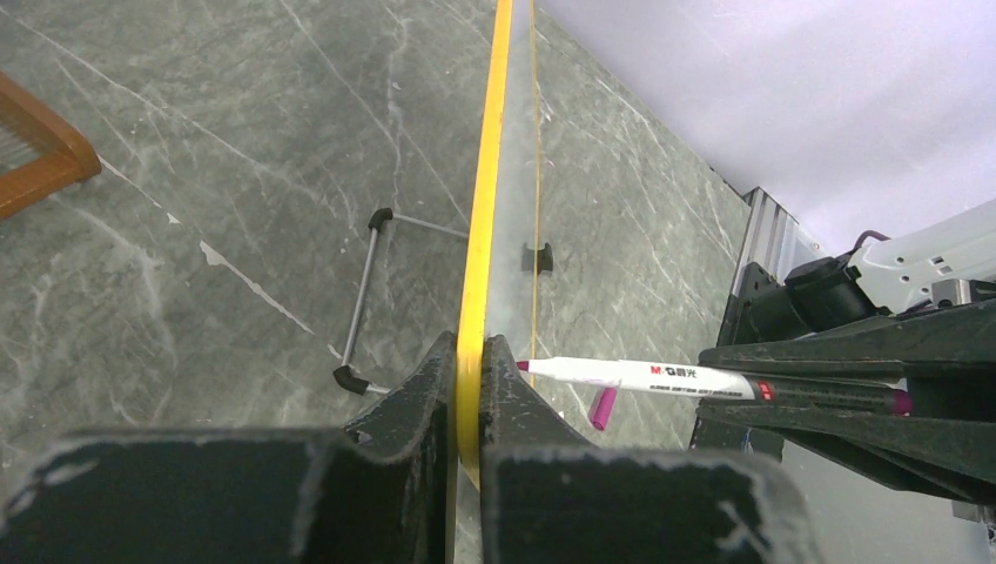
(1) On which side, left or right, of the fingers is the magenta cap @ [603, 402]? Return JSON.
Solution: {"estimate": "right"}
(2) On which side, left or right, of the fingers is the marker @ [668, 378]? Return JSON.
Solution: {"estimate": "right"}
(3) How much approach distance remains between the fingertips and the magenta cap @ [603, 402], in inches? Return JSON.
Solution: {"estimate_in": 5.0}
